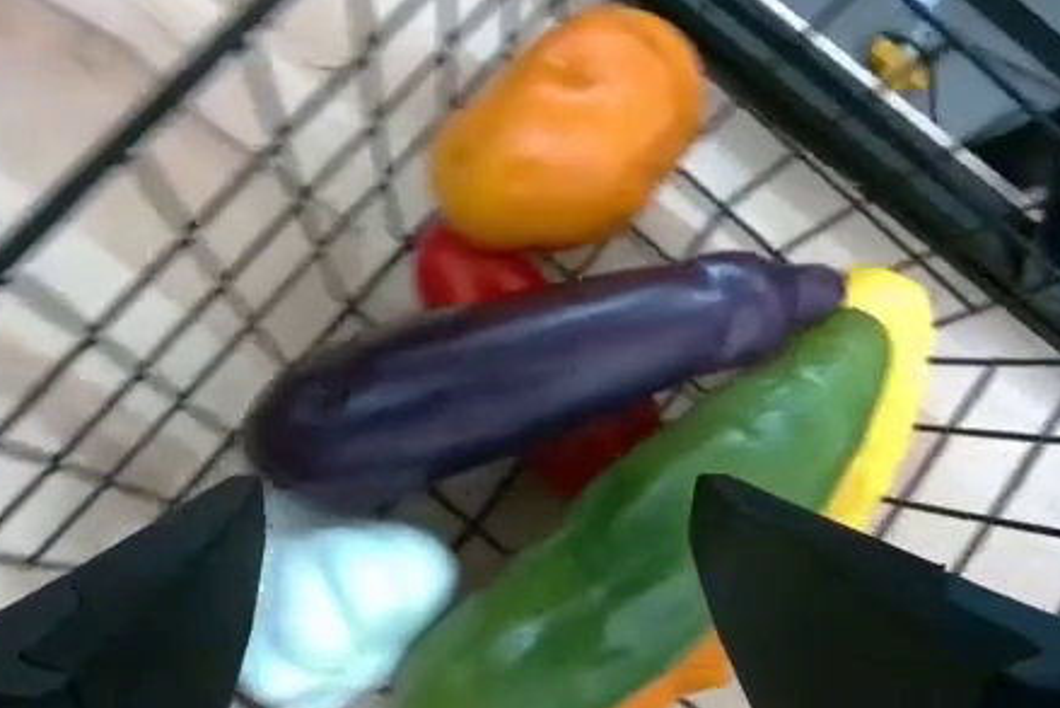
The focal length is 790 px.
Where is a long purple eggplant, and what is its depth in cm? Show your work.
Location: (549, 370)
Edges: (518, 298), (569, 426)
Size in the image = sqrt((569 - 518)^2 + (426 - 298)^2) = 138 px
Real size ≈ 3.5 cm
Distance = focal length * real size / size in the image = 790 * 3.5 / 138 = 20.0 cm
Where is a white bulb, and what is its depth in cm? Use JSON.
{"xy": [344, 605], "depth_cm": 19.3}
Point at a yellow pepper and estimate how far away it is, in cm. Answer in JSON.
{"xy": [899, 317], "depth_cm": 23.2}
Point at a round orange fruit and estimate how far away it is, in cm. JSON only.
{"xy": [573, 131], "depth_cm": 20.6}
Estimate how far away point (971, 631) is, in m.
0.07
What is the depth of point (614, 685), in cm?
19.0
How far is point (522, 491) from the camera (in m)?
0.25
